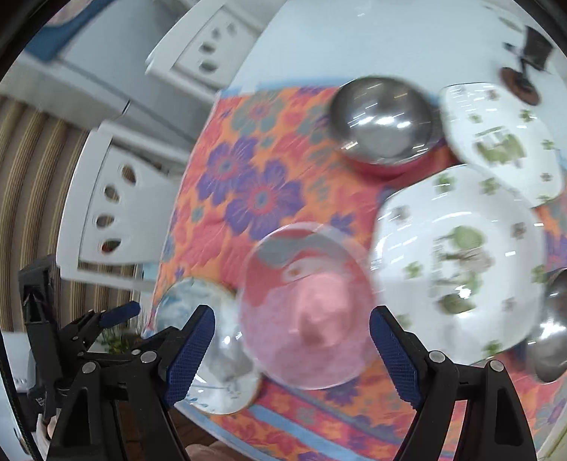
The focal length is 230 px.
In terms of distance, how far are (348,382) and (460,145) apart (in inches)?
11.06

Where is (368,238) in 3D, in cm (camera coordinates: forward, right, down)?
(23.1, 8.9, 0.7)

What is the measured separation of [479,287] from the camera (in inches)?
6.12

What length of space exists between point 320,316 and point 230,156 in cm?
25.7

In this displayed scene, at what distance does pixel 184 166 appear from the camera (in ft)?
1.814

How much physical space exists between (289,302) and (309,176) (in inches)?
5.90

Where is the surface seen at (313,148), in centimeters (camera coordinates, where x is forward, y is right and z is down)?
(28.0, 3.7, -10.4)

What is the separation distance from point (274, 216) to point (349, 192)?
94 millimetres

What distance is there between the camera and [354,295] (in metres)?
0.225

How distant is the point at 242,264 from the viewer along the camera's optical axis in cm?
28.7

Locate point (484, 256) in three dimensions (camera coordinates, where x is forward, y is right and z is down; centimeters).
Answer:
(16.0, 19.4, 2.1)

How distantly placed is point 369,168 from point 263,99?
0.773 feet

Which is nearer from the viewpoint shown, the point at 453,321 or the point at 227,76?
the point at 453,321

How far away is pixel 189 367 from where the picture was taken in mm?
76

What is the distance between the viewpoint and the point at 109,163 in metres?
0.400

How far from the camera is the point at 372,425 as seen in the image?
7.04 inches

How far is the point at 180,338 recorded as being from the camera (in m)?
0.080

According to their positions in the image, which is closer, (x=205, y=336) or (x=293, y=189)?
(x=205, y=336)

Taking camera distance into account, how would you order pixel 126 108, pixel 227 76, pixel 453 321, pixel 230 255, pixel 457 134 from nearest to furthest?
pixel 453 321 → pixel 457 134 → pixel 230 255 → pixel 227 76 → pixel 126 108

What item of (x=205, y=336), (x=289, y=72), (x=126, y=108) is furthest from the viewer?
(x=126, y=108)

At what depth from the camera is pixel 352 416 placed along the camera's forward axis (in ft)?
0.629

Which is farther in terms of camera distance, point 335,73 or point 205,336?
point 335,73

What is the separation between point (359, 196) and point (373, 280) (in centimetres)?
11.0
